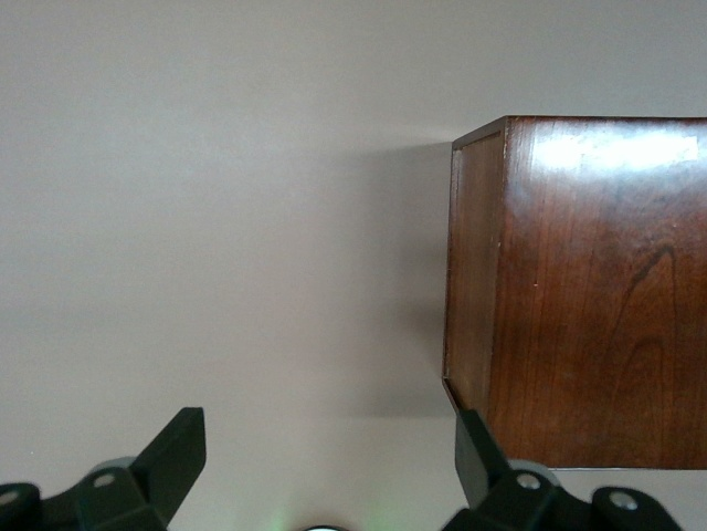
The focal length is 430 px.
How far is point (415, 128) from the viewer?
57.7 cm

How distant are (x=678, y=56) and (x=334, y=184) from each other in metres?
0.486

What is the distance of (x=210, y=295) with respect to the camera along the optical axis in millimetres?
617

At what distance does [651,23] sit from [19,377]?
1.016 metres

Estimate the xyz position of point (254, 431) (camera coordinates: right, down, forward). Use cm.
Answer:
(-15.7, 24.8, 65.6)

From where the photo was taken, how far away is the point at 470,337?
48.6 centimetres

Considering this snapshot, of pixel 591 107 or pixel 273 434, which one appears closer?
pixel 591 107

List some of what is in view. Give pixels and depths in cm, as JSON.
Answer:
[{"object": "wooden box", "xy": [586, 288], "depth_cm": 39.9}]

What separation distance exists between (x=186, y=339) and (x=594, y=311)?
53.1 centimetres

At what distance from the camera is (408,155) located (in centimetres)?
58.3

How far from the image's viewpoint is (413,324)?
626 millimetres

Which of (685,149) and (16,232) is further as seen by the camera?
(16,232)

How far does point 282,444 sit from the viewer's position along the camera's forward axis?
66.0 cm

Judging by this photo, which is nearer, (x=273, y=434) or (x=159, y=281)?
(x=159, y=281)

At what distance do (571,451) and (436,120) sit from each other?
42.6cm

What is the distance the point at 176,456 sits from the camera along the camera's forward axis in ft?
0.415

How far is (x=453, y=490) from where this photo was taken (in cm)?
67.4

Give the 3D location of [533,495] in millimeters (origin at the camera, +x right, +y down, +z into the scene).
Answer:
(41, 52, 99)
